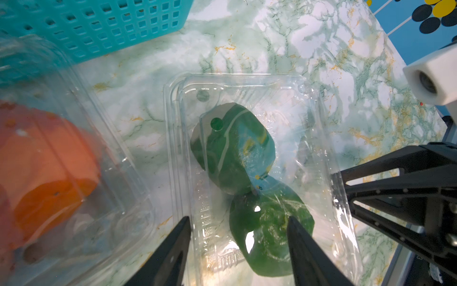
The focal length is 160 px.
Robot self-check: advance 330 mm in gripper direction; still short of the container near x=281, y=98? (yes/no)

no

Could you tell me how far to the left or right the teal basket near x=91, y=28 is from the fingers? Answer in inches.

left 4 in

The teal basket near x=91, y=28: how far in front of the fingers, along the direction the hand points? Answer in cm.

7 cm

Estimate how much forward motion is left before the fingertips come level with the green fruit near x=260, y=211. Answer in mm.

23 mm

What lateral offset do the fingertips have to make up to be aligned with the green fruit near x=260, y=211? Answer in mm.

right 19 mm

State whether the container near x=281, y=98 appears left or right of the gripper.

right

